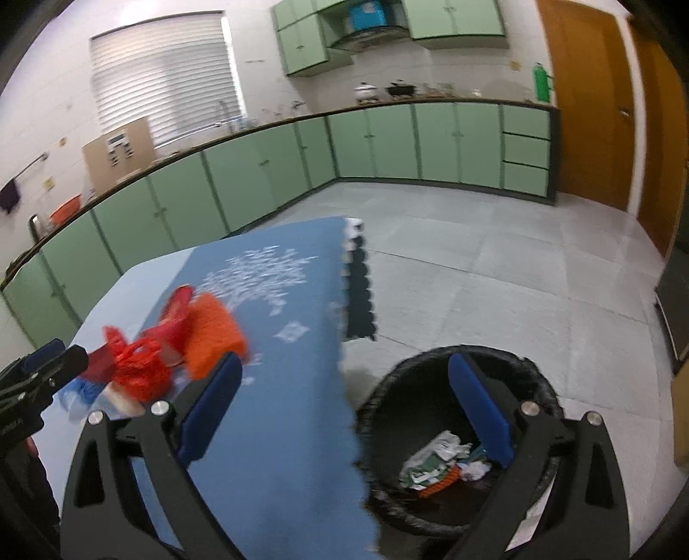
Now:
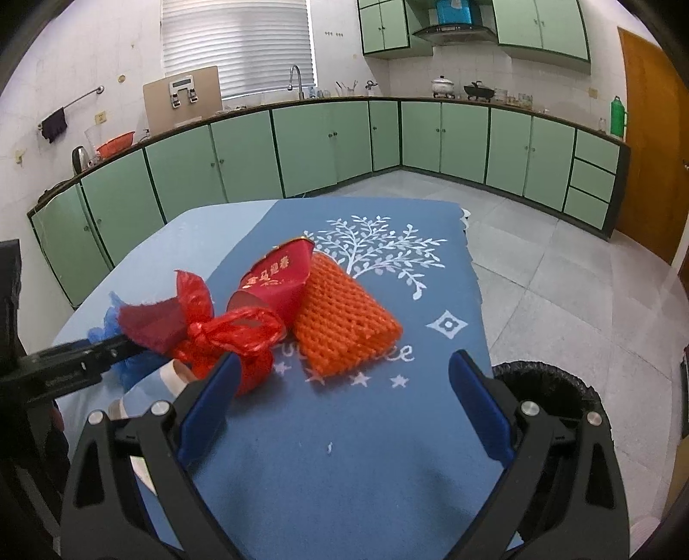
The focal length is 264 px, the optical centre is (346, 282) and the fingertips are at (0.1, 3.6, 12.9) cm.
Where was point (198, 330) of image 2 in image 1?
[119, 359]
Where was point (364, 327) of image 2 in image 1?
[220, 344]
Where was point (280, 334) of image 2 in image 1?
[174, 357]
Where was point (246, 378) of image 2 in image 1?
[152, 388]
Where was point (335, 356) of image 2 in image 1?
[201, 368]
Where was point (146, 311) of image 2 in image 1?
[90, 357]
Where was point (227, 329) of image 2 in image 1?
[132, 356]
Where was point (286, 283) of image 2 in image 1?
[171, 321]
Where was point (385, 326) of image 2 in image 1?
[232, 342]
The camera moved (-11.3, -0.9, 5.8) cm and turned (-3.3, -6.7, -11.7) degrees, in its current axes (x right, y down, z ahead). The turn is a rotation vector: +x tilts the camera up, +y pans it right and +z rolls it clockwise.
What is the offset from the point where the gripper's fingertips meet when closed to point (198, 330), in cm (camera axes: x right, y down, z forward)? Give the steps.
Match in image 1: (119, 359)
Lens distortion: too large to triangulate
Depth by eye ≈ 14.5 cm
Right of the camera ≈ -9.2 cm
Down from the camera ≈ 3.0 cm
From the fingertips = (right, down, depth) - fingertips = (-9.2, 3.0, 14.5) - (0.1, 3.6, 12.9) = (-9.3, -0.6, 1.6) cm
Between the fingers? no
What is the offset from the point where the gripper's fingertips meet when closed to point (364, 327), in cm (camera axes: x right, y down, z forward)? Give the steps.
Match in image 1: (220, 344)
Lens distortion: too large to triangulate
Depth by eye ≈ 18.2 cm
Right of the camera = (x - centre x) · depth / focal length = (364 - 346) · 18.2 / 264 = 1.2 cm
Down from the camera = (y - centre y) · depth / focal length = (327 - 282) · 18.2 / 264 = 3.1 cm
From the fingertips = (right, down, depth) - fingertips = (1.2, 3.1, 18.2) - (0.1, 3.6, 12.9) = (1.1, -0.5, 5.3) cm
Between the fingers? no
